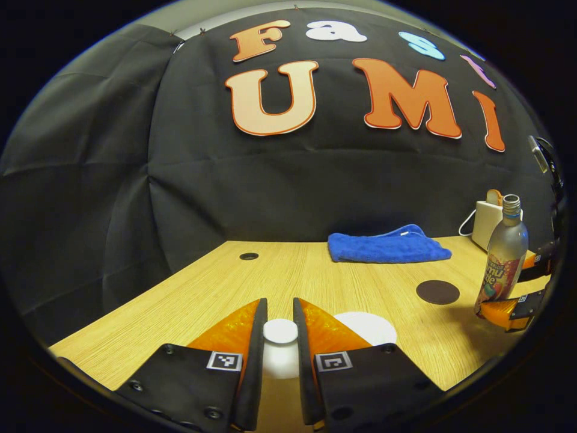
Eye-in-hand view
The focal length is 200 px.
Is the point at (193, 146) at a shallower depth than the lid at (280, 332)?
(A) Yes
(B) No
(B)
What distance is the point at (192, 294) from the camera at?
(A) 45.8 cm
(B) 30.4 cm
(B)
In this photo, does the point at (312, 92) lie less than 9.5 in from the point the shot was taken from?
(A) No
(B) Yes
(A)
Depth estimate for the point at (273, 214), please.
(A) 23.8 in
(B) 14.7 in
(A)
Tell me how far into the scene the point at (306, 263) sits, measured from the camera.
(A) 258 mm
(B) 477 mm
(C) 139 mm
(B)
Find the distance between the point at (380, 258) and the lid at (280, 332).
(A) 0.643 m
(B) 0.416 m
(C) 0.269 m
(B)
